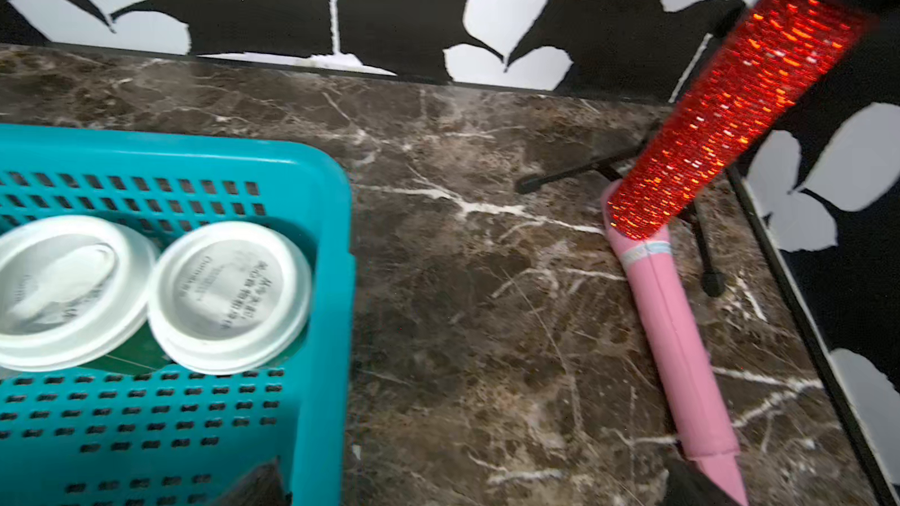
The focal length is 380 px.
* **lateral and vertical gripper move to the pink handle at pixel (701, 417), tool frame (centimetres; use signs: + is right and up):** (15.1, -10.8)
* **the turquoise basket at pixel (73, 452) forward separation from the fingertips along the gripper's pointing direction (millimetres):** 80
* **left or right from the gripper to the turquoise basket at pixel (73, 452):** left
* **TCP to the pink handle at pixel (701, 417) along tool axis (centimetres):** 11.8
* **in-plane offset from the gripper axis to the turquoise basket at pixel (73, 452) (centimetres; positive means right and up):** (-22.1, -9.5)
